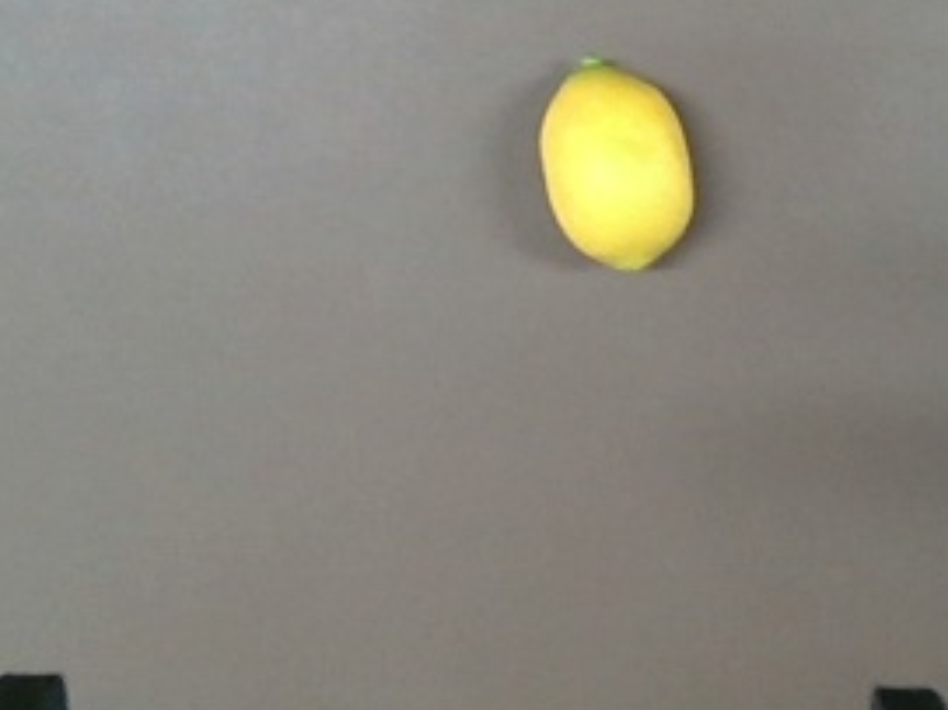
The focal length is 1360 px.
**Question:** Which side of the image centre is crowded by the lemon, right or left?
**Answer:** right

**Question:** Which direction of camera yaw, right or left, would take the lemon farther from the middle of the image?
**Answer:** left

